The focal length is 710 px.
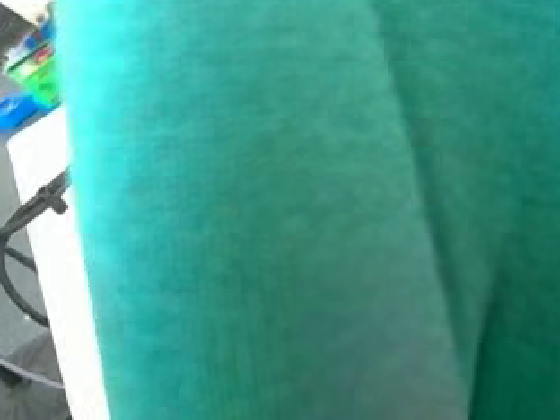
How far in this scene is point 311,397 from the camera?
1.91 inches

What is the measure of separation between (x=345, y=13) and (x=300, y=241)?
16 millimetres

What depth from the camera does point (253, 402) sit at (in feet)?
0.157

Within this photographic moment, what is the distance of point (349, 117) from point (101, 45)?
18mm

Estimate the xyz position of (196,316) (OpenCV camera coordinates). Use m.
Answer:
(-0.006, 0.007, 0.047)

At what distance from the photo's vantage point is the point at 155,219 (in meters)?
0.047

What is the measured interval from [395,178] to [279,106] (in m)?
0.010

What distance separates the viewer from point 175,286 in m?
0.047

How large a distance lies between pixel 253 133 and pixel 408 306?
1.7 cm

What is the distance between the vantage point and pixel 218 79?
0.047 m

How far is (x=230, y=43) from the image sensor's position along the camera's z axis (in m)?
0.047

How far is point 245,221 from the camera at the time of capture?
1.86 inches

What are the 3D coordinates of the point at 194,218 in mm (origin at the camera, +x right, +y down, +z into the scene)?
(-6, 1, 47)

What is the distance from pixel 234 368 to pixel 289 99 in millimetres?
19

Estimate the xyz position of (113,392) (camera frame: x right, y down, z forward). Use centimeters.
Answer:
(-1.2, 1.3, 5.2)

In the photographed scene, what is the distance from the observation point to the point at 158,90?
1.86 inches

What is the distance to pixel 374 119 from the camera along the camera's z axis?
0.165 ft
